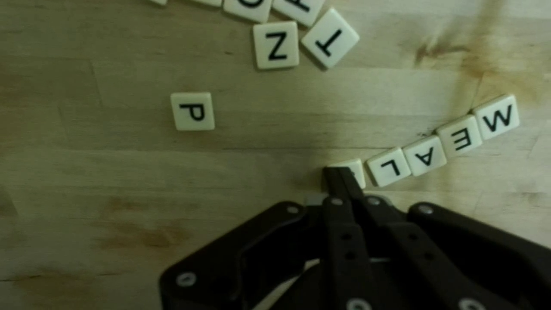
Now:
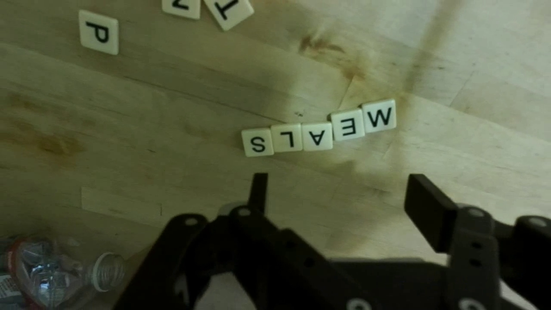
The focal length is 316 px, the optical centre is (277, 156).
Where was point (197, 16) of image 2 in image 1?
[296, 62]
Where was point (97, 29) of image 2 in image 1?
[191, 108]
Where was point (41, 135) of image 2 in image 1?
[146, 232]
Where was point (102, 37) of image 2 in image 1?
[198, 115]
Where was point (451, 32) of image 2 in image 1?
out of view
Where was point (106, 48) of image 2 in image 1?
[202, 125]
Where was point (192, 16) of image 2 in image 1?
[291, 64]
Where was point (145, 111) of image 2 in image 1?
[250, 178]
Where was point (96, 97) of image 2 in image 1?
[197, 178]
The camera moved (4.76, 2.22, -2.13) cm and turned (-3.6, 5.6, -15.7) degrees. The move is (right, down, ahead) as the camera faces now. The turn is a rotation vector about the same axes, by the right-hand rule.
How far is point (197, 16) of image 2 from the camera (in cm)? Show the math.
In image 1: (296, 62)
Lens distortion: small
Without the rotation = (296, 62) rotated by (3.6, -5.6, 15.7) degrees = (293, 45)
Disparity in x = 293 - 197 = 96 px
Pixels from centre = 293 - 277 = 16 px
Depth = (focal length * move right - pixels from centre * move ahead) / disparity = (316 * 4.76 - 16 * (-2.13)) / 96 = (1504.16 - (-34.08)) / 96 = 1538.24 / 96 = 16.0 cm
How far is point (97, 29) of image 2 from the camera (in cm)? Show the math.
In image 1: (191, 108)
Lens distortion: small
Without the rotation = (191, 108) rotated by (3.6, -5.6, 15.7) degrees = (176, 59)
Disparity in x = 176 - 97 = 79 px
Pixels from centre = 176 - 277 = -101 px
Depth = (focal length * move right - pixels from centre * move ahead) / disparity = (316 * 4.76 - (-101) * (-2.13)) / 79 = (1504.16 - 215.13) / 79 = 1289.03 / 79 = 16.3 cm
